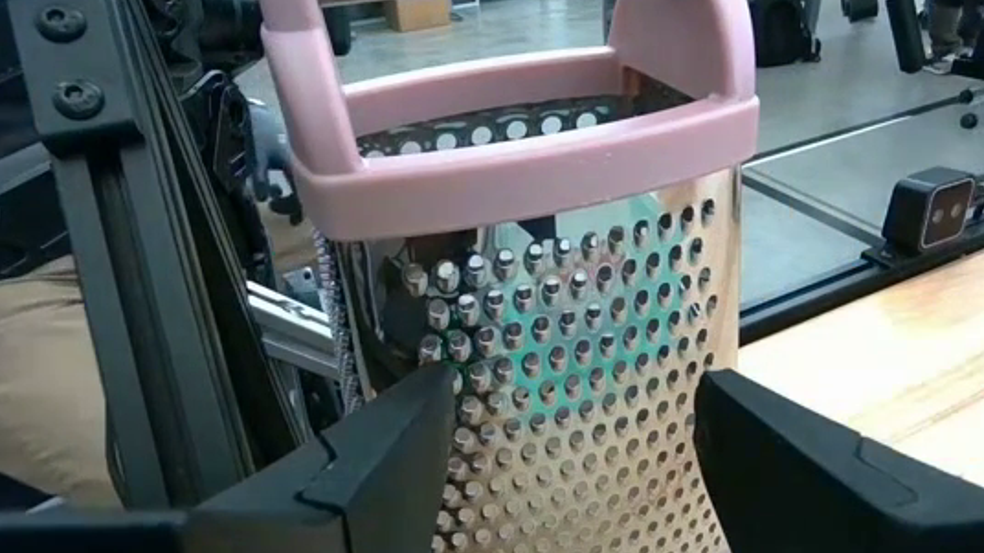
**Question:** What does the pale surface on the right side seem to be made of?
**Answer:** It seems to be made of light-coloured wood.

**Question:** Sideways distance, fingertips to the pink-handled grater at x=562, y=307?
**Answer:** Left by 1mm

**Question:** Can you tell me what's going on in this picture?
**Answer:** A shiny metal grater with a pink plastic top sits between two black gripper fingers, with a wooden surface, black metal framing and a grey floor around it.

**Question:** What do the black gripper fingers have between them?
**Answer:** a metal grater with a pink top

